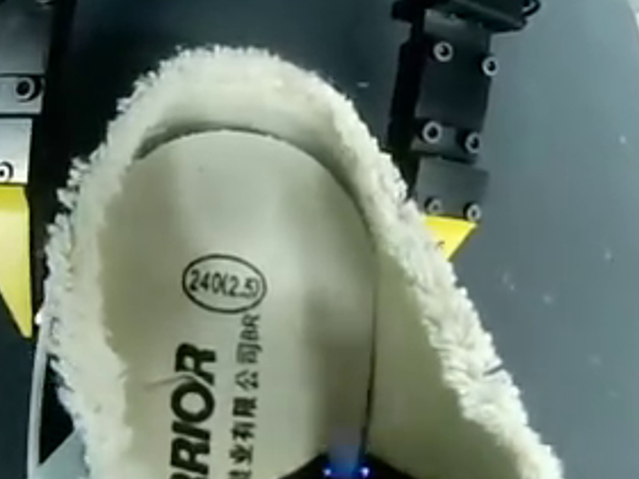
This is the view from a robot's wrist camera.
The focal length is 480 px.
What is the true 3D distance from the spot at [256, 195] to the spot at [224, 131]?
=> 0.6 inches
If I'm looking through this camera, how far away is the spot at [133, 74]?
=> 5.0 inches
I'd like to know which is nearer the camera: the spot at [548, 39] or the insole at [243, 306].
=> The insole at [243, 306]
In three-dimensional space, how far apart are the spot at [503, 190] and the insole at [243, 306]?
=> 4.6 inches
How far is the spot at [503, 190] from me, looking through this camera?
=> 6.7 inches
